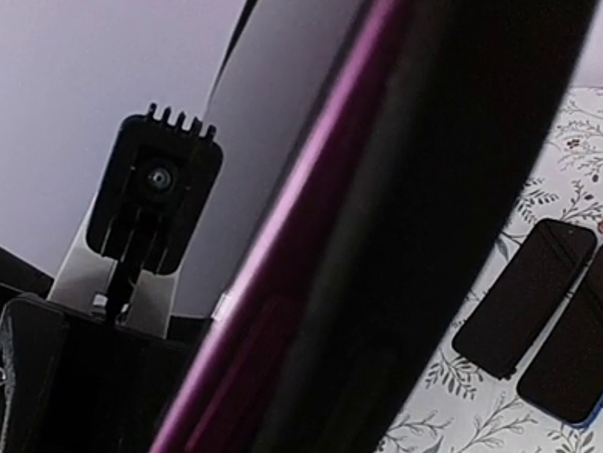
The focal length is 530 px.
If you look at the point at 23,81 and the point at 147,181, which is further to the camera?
the point at 23,81

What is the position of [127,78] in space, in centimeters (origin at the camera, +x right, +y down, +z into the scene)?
(-23.0, -20.1, 66.3)

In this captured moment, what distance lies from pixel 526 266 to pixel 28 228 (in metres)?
0.606

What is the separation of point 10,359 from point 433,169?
0.443ft

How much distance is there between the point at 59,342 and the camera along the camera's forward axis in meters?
0.140

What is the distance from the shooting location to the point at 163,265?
0.575 feet

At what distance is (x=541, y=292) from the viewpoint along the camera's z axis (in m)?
0.398

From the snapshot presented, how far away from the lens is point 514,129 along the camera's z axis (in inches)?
1.53

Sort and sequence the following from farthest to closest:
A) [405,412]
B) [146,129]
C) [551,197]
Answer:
[551,197] > [405,412] > [146,129]

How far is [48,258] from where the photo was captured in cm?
66.7

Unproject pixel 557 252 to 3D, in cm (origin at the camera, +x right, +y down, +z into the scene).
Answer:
(21.7, 2.1, 41.2)

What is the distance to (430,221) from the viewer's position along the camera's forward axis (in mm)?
41

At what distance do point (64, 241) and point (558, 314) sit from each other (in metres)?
0.605

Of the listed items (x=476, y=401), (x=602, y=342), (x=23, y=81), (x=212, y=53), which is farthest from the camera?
(x=212, y=53)

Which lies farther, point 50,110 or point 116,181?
point 50,110

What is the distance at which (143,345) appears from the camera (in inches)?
6.57

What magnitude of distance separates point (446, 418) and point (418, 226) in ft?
1.304

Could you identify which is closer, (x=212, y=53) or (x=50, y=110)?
(x=50, y=110)

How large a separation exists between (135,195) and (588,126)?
0.492 m

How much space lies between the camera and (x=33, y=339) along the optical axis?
137 millimetres

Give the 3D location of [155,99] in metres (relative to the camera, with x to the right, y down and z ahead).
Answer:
(-0.196, -0.174, 0.684)

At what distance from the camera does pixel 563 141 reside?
51.0 centimetres

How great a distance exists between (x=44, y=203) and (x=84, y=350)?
568 millimetres
